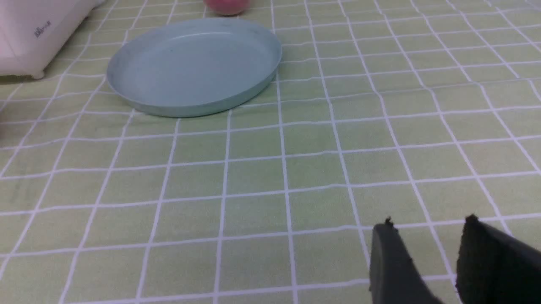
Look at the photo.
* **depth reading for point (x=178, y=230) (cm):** 27.2
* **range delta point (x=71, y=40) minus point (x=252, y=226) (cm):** 24.2
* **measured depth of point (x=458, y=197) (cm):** 27.6
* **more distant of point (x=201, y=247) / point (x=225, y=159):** point (x=225, y=159)
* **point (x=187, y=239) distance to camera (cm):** 26.6
